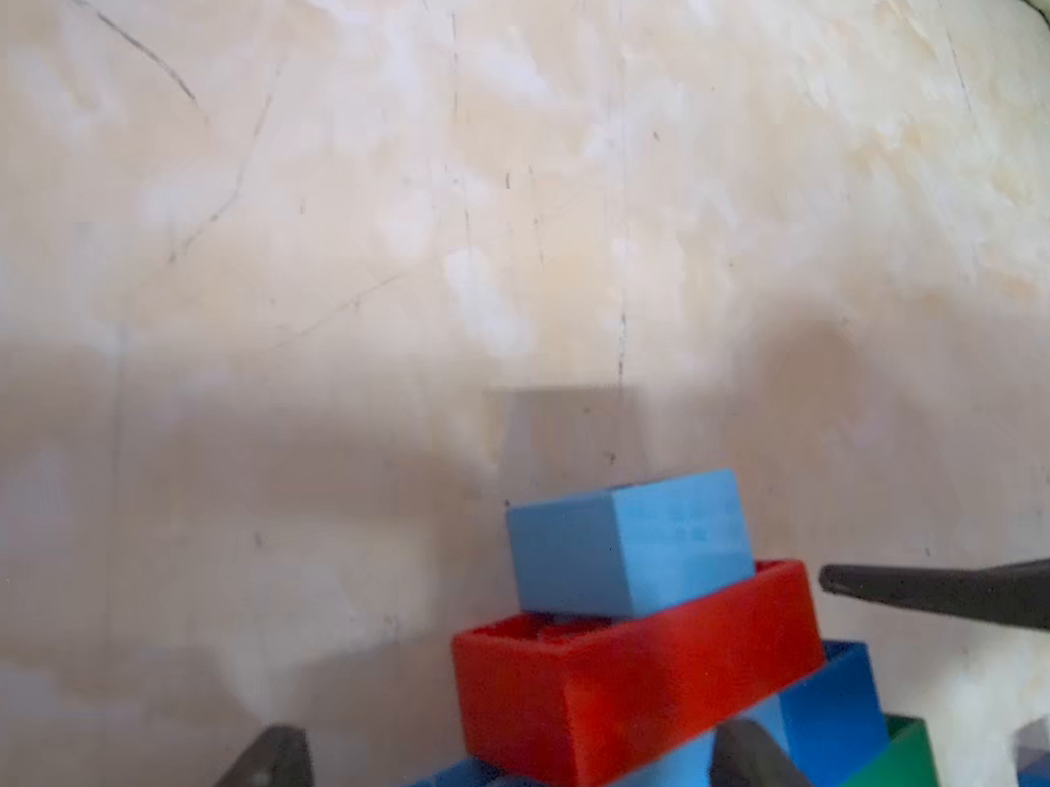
Prompt: How long is the small blue brick at (x=615, y=552) at its longest point?
A. 0.024 m
B. 0.043 m
C. 0.077 m
Response: B

Prompt: From where this photo was taken, how far away is the small blue brick at (x=615, y=552)?
A. 0.114 m
B. 0.062 m
Response: A

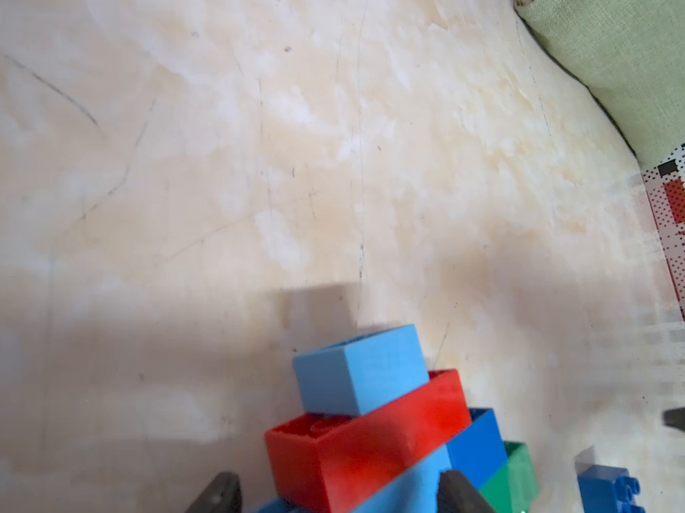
Prompt: From where this photo was taken, how far away is the small blue brick at (x=361, y=373)?
A. 0.205 m
B. 0.101 m
C. 0.418 m
D. 0.850 m
Response: B

